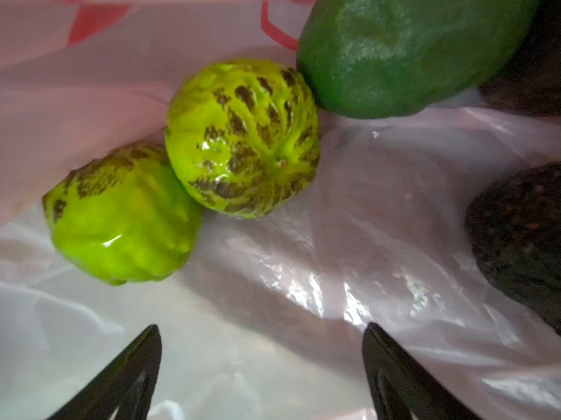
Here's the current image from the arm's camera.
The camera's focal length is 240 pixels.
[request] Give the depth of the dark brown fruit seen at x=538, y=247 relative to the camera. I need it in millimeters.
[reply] 99mm
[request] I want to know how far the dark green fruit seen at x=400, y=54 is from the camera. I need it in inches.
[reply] 3.6in
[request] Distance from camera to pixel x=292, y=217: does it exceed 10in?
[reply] no
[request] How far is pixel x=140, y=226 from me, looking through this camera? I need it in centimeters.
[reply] 10.4cm
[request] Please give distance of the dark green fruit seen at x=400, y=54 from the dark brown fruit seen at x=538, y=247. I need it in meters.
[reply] 0.086m
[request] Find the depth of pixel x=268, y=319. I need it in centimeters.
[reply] 16.7cm
